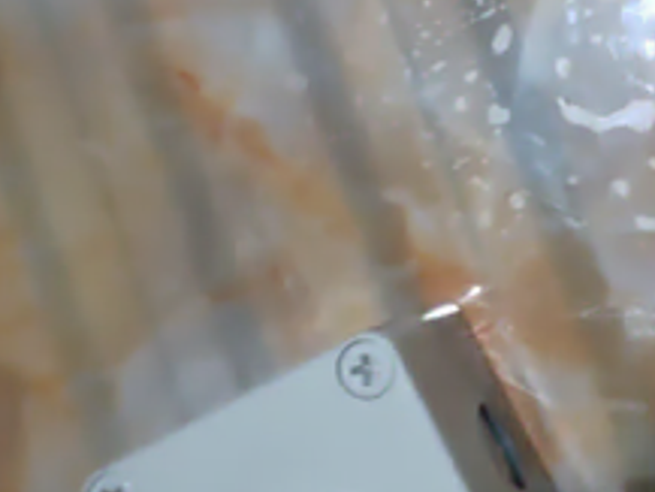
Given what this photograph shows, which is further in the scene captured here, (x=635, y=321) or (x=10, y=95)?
(x=10, y=95)

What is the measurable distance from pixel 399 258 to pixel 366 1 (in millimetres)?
67

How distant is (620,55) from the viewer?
334 millimetres

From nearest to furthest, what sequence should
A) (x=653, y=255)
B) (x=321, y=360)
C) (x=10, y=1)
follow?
1. (x=321, y=360)
2. (x=653, y=255)
3. (x=10, y=1)

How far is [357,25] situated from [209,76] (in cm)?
4.2

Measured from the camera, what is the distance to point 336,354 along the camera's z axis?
0.269 m

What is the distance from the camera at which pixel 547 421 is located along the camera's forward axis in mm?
342

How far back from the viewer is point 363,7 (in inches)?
13.79

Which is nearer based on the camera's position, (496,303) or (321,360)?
(321,360)

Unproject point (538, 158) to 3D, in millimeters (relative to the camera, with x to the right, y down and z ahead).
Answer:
(53, -22, 340)

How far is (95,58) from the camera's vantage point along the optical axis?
0.370 meters

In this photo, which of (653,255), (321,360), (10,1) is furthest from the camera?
(10,1)

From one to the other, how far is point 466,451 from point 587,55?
113 millimetres

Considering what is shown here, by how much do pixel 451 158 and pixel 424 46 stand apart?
2.9cm

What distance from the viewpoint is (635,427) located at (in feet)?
1.104

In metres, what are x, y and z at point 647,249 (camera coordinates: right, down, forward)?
(0.079, 0.001, 0.334)

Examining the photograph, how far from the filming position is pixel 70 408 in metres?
0.375

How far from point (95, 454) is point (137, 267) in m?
0.052

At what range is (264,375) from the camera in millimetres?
360

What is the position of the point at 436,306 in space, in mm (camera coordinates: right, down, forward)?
(28, 15, 348)

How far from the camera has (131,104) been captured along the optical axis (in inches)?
14.47

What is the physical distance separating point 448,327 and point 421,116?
5.7 cm
